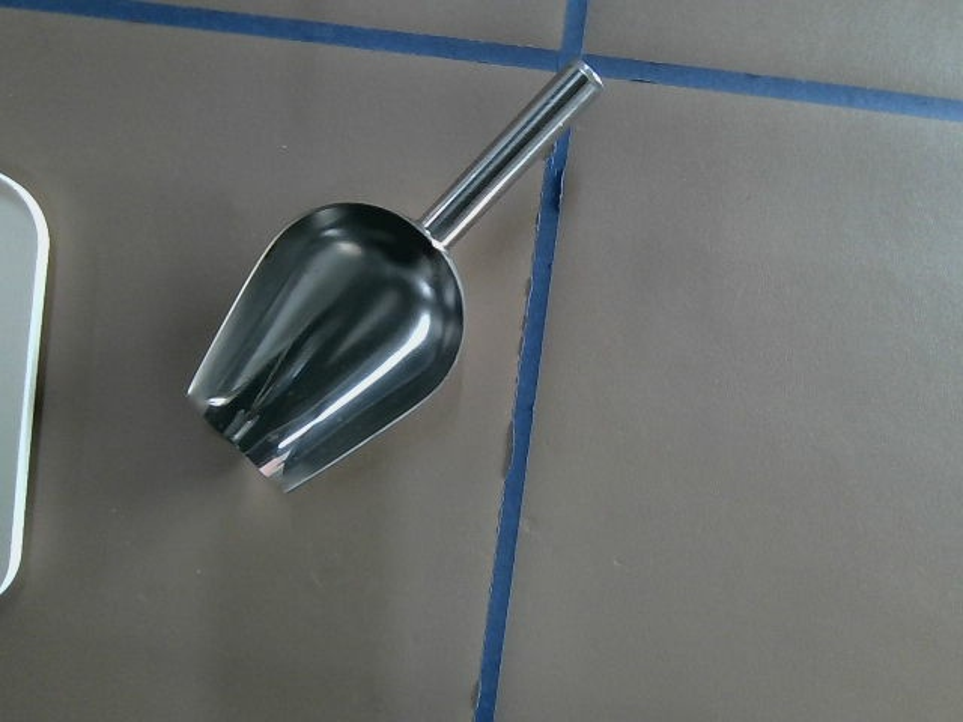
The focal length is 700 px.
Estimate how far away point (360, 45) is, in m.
0.339
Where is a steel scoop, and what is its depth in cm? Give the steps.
Position in the image: (339, 337)
Endpoints: (229, 438), (594, 74)
Apparent size = √((594 - 229)² + (438 - 74)²) = 515 px
True size ≈ 23.5 cm
Distance = focal length · true size / apparent size = 700 · 23.5 / 515 = 31.9 cm
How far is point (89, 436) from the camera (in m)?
0.353
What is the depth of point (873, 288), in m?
0.344
